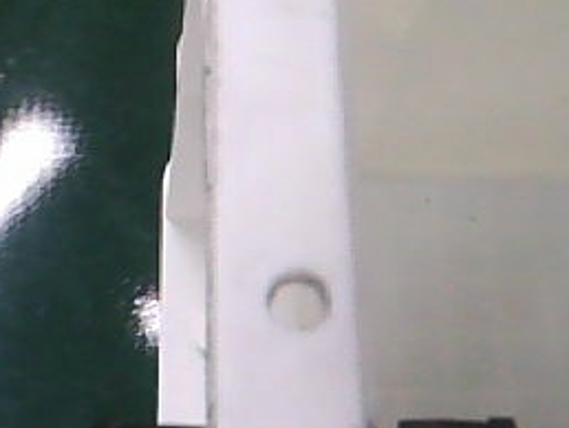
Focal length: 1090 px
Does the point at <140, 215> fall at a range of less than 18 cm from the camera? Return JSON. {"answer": false}
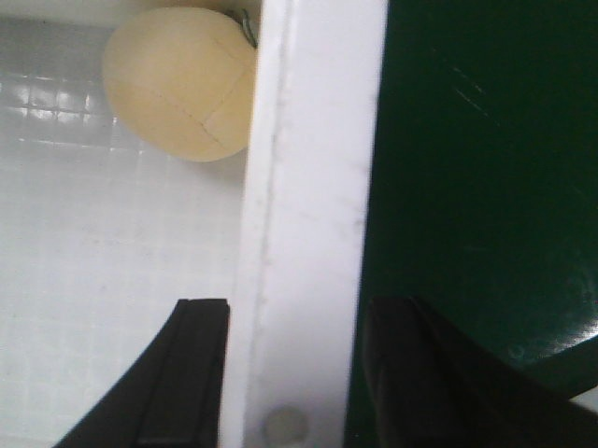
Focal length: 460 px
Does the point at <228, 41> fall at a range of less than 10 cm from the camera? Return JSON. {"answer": false}
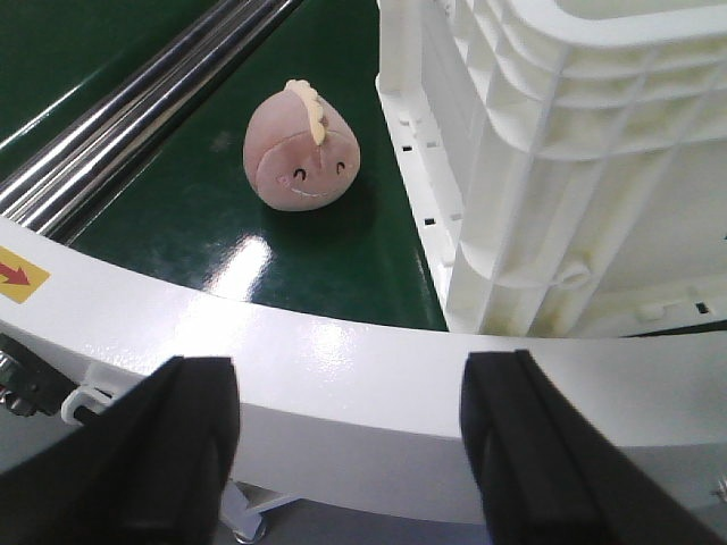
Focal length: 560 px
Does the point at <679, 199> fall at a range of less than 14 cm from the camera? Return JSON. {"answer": false}
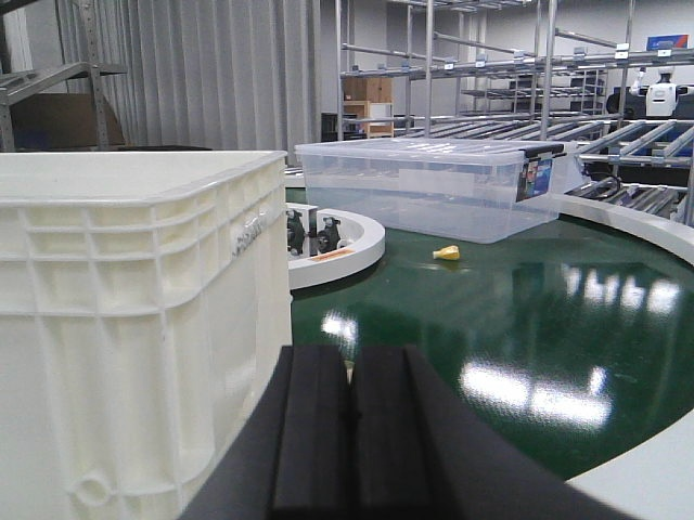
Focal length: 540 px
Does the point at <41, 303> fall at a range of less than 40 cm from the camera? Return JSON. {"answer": true}
